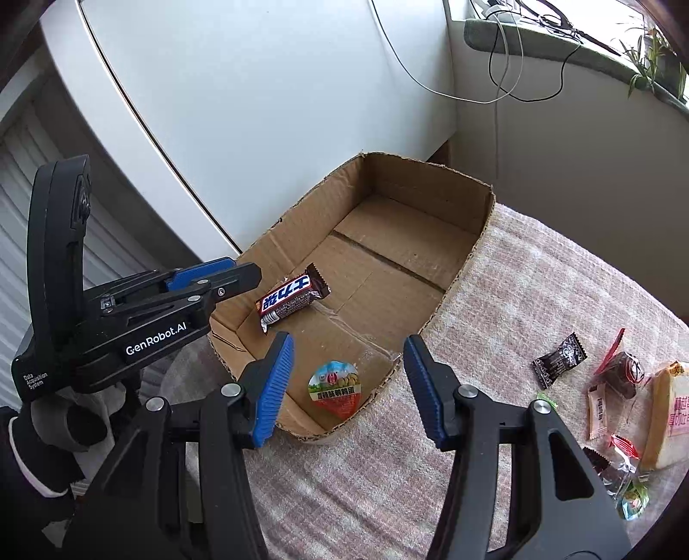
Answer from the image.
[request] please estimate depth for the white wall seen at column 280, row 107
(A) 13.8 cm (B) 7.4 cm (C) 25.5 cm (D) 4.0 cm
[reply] (C)
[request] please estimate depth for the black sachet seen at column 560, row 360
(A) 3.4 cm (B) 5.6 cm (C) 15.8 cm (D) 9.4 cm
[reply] (C)
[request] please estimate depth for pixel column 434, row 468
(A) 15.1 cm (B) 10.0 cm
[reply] (A)
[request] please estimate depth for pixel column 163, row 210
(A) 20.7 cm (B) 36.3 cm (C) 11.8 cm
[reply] (A)
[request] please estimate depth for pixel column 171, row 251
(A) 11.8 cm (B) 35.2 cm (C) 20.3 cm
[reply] (B)
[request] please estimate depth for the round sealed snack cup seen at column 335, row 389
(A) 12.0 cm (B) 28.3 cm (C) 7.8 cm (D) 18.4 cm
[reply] (D)
